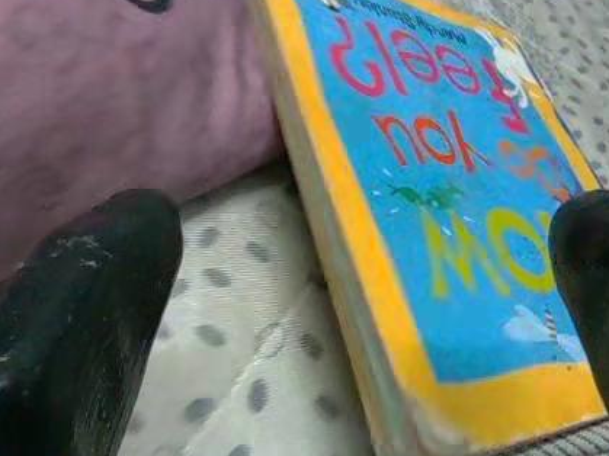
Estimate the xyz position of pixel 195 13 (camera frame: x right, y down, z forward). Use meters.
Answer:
(-0.030, -0.060, 0.161)

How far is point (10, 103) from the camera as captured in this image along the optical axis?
0.389 ft

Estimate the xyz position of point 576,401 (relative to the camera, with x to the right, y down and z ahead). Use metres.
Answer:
(0.075, 0.048, 0.163)

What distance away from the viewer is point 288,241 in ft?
0.61

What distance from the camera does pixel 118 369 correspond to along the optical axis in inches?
3.10

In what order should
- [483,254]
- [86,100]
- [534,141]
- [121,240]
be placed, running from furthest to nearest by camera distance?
[534,141] → [483,254] → [86,100] → [121,240]

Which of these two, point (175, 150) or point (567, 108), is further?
point (567, 108)

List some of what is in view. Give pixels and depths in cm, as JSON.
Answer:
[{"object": "book", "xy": [439, 218], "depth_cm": 17.8}]

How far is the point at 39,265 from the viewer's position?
0.07 meters

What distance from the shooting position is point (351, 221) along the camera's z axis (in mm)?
155

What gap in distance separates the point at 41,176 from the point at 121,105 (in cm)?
2.5

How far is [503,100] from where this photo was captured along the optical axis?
0.832 ft

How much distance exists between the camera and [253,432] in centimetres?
14.9

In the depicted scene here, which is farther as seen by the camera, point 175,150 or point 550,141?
point 550,141

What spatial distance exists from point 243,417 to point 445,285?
0.06 metres

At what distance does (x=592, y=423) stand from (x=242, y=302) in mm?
107

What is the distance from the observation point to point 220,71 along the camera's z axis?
0.16 metres

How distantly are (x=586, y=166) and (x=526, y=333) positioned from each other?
0.13 m
